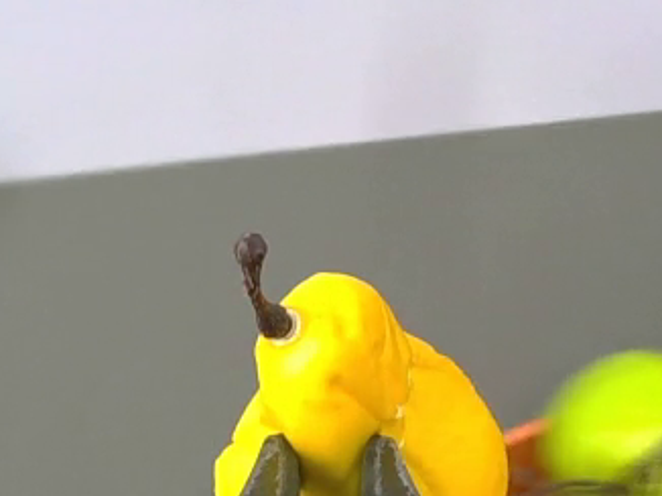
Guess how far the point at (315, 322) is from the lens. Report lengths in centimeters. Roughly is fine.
13 cm
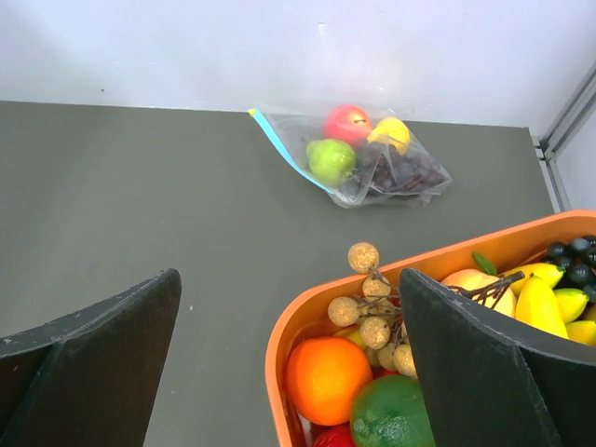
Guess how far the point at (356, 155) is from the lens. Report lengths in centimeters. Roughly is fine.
55 cm
